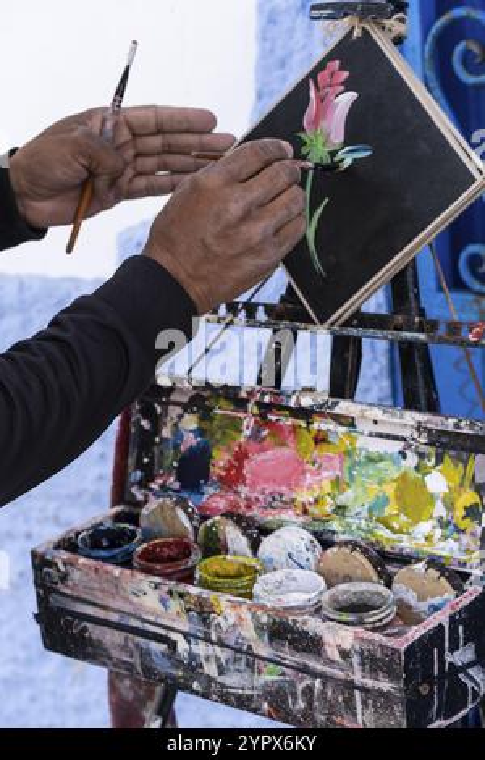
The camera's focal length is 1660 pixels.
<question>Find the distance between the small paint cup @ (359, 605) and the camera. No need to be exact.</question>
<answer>131 centimeters.</answer>
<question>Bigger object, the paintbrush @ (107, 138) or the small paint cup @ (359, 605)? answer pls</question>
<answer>The paintbrush.</answer>
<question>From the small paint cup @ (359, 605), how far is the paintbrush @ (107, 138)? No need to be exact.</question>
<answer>46 centimeters.</answer>
